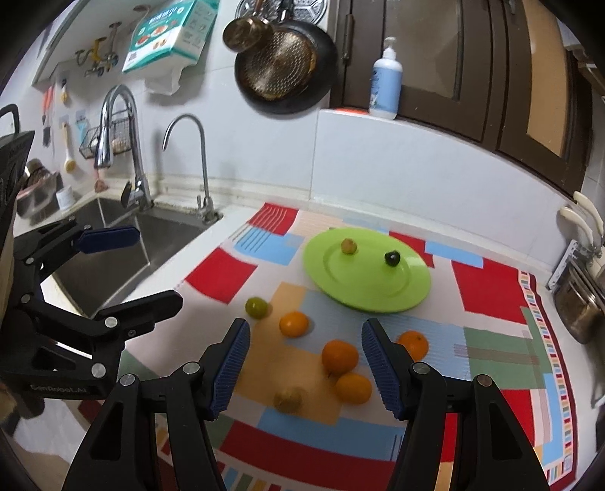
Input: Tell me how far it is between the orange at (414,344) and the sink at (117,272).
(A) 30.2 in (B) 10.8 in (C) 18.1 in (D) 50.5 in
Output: A
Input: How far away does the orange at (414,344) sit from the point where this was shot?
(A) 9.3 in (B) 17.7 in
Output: A
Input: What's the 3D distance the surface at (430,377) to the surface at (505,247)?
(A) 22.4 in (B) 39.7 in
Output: A
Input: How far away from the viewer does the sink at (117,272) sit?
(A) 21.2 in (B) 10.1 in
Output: A
